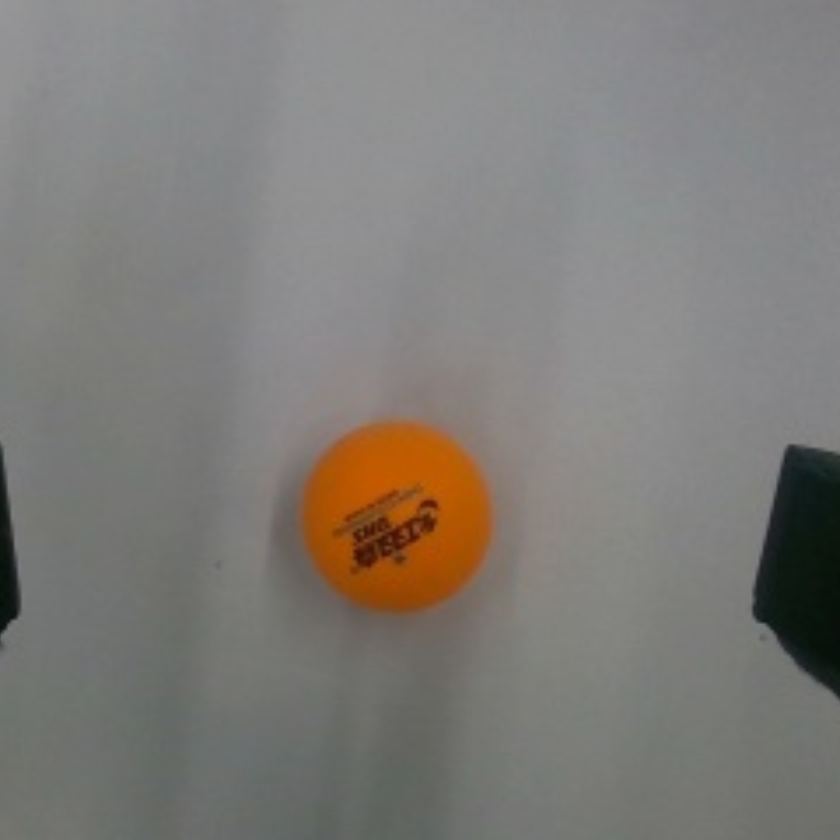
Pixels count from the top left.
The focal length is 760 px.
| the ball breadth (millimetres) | 38 |
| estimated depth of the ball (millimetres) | 144 |
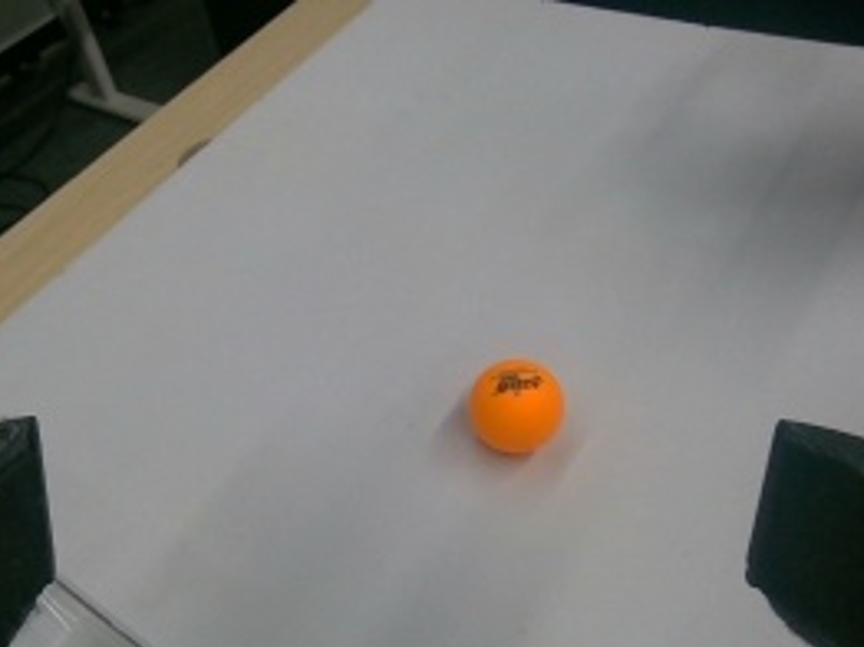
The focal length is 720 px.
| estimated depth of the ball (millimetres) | 293 |
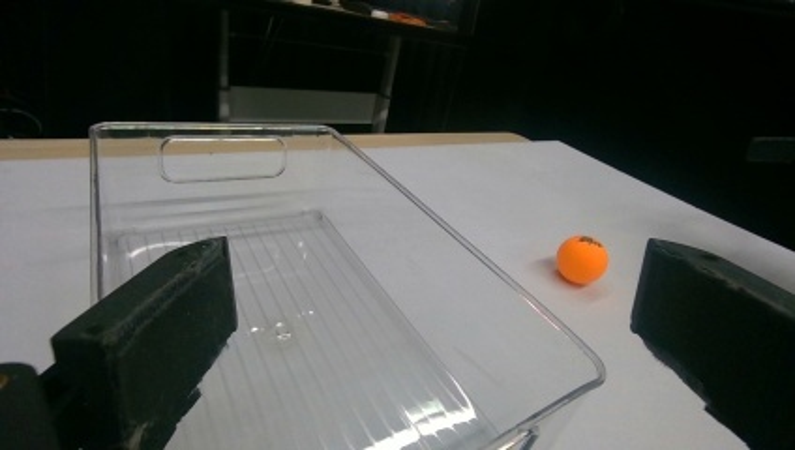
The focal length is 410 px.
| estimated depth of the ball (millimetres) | 327 |
